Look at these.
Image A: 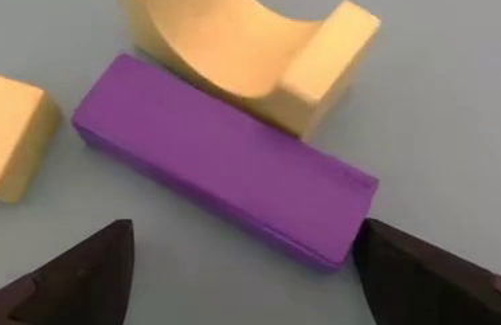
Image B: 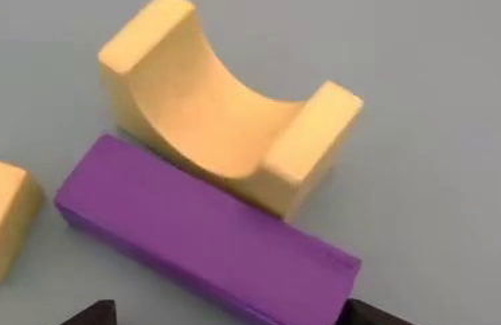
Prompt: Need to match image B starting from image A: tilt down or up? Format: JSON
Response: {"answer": "up"}

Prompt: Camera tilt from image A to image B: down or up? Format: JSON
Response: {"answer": "up"}

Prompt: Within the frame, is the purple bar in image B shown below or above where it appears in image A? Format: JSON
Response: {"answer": "below"}

